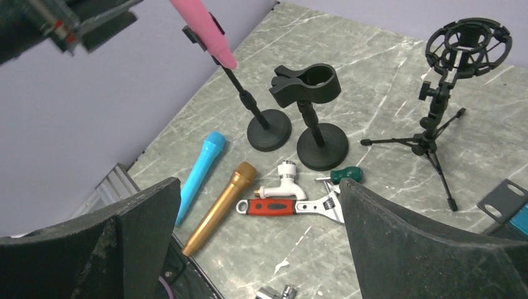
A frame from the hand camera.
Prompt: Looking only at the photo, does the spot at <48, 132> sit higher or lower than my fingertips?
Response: Higher

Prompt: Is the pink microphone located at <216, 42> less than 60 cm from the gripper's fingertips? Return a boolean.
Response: True

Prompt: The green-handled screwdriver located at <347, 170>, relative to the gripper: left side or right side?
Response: Right

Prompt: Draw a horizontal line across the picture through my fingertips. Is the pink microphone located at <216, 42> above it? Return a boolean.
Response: True

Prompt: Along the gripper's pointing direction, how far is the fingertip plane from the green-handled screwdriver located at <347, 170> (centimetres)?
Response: 21.9 cm

